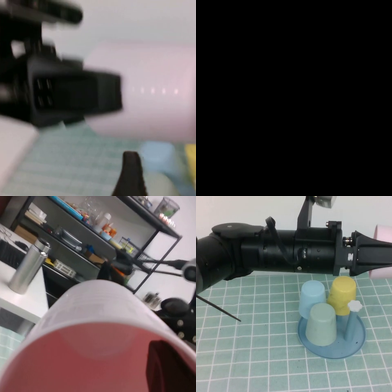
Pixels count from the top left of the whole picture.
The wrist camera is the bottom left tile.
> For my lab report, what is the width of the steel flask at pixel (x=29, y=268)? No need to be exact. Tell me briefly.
Around 73 millimeters, I'd say.
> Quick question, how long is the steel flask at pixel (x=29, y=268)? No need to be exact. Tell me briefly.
About 252 millimeters.
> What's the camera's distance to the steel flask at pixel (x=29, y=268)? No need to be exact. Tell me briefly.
Estimated at 1005 millimeters.
